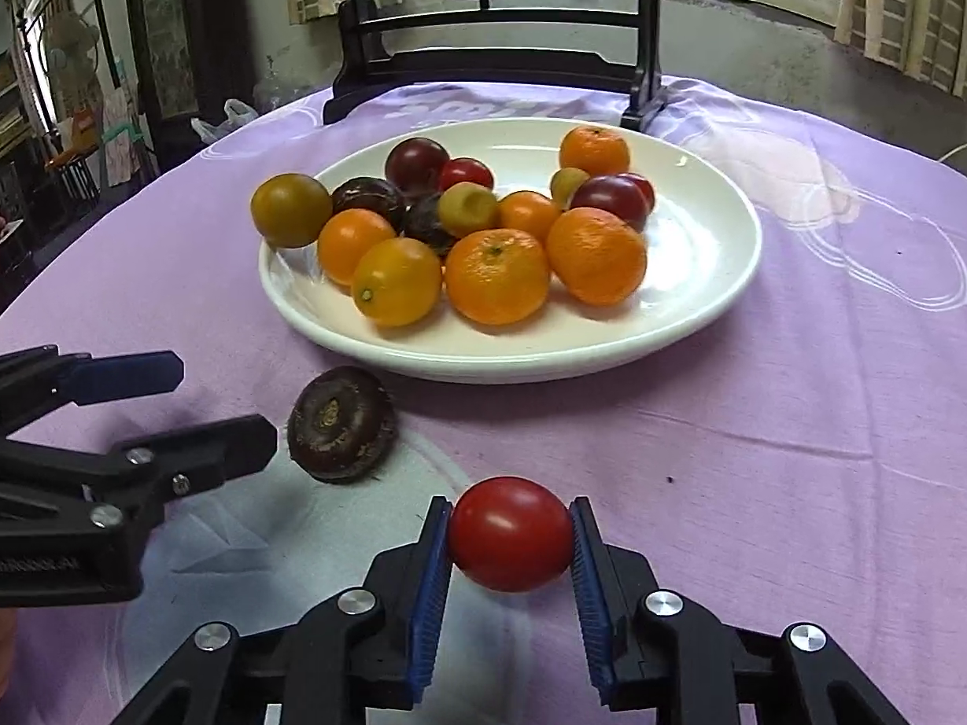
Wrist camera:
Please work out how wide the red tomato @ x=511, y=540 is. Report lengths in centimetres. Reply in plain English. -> I'd put it at 2.9 cm.
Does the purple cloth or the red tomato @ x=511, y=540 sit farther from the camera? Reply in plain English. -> That's the purple cloth.
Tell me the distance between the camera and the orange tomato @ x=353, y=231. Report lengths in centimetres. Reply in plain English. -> Around 20.3 cm.
